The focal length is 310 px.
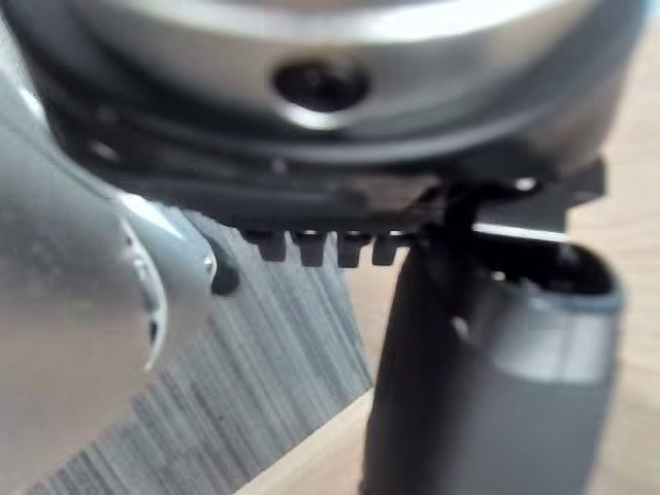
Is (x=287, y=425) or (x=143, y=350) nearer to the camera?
(x=143, y=350)

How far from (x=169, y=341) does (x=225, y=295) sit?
33.5 centimetres

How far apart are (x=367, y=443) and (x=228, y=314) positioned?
49.9 centimetres

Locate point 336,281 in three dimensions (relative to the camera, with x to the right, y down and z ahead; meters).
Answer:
(-0.014, 0.029, 0.595)

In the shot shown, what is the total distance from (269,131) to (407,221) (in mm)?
33

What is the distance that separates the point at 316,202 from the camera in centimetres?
5.8

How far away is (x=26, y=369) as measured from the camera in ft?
0.35

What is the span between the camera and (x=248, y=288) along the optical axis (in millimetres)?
536

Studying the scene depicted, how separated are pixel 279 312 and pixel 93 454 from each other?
36.4cm

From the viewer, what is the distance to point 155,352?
7.21 inches

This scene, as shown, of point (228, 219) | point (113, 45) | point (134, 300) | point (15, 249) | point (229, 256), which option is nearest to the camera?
point (113, 45)

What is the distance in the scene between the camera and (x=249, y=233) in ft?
0.34

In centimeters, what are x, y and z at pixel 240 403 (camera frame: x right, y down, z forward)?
(-18.8, 25.1, 56.3)

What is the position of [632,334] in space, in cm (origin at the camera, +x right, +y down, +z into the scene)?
(15.7, 3.7, 16.7)

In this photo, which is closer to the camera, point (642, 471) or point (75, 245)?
point (75, 245)

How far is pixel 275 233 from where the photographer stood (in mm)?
107

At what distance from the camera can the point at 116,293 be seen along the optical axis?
0.476ft

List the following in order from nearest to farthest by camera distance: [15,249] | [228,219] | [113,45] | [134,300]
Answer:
[113,45]
[228,219]
[15,249]
[134,300]

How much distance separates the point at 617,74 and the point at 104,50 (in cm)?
8.1

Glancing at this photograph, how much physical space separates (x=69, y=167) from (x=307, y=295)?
453 millimetres

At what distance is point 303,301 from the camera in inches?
22.69

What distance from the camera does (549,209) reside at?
5.0 centimetres

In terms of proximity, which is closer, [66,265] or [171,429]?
[66,265]
